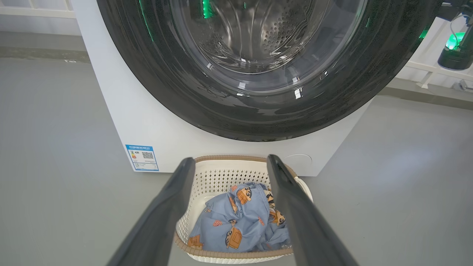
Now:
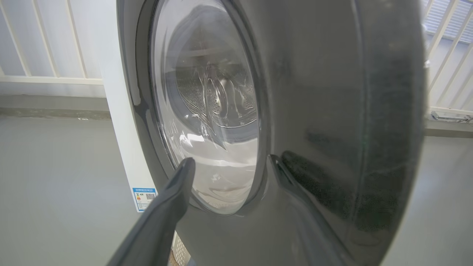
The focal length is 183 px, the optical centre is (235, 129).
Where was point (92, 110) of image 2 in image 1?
[79, 51]
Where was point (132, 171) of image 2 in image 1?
[123, 126]
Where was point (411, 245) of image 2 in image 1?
[428, 222]
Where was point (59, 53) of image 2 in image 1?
out of view
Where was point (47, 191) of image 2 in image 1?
[31, 142]
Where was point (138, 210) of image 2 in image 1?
[134, 170]
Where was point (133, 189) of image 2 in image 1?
[126, 146]
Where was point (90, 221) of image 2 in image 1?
[81, 178]
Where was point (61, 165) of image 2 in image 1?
[47, 113]
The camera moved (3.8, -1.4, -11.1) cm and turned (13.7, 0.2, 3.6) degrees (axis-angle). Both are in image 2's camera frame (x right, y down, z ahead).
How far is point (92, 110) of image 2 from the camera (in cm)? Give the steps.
Same point in image 1: (79, 51)
Lens distortion: too large to triangulate
Estimated depth: about 108.4 cm
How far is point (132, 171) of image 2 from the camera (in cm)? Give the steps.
Same point in image 1: (123, 126)
Lens distortion: small
With the camera's turn undone = (123, 126) rotated by (-13.7, -0.2, -3.6) degrees = (120, 178)
Disparity in x = 120 - 132 = -12 px
Pixels from centre = 120 - 235 = -115 px
Depth = (focal length * move right - pixels from centre * move ahead) / disparity = (183 * 3.8 - (-115) * (-11.1)) / (-12) = (695.4 - 1276.5) / (-12) = -581.1 / (-12) = 48.4 cm
